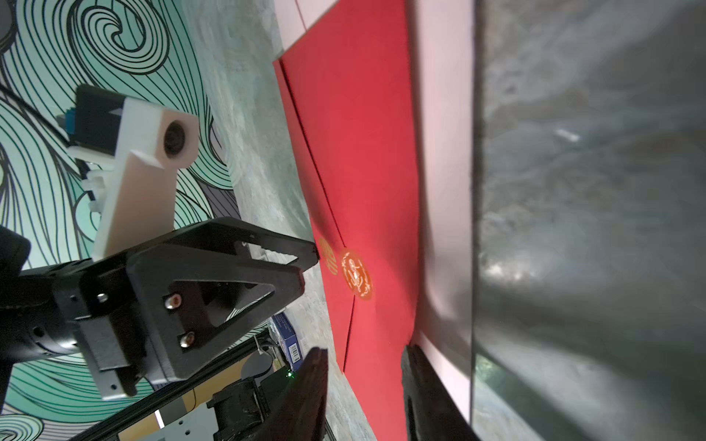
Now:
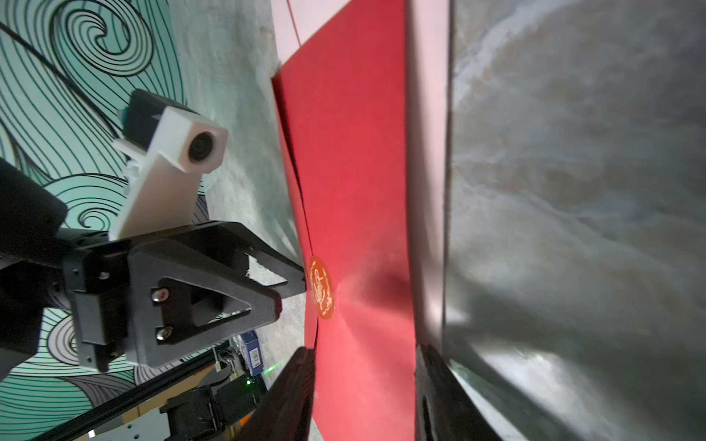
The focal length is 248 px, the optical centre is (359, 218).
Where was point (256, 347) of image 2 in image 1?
[295, 343]
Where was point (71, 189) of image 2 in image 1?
hidden
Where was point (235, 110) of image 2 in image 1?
[253, 94]
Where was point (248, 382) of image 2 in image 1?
[289, 374]
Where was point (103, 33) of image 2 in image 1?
[118, 30]
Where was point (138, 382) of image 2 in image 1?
hidden
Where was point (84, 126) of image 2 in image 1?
hidden
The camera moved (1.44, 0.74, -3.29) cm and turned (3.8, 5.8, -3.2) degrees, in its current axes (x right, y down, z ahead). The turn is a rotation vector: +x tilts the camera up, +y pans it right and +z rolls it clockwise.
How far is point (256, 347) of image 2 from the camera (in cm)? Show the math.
Match in image 1: (295, 343)
Lens distortion: small, but non-square pixels can throw off triangulation
Estimated depth ≈ 39.8 cm
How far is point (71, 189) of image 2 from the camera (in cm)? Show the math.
Match in image 1: hidden, so can't triangulate
Estimated depth ≈ 42.9 cm
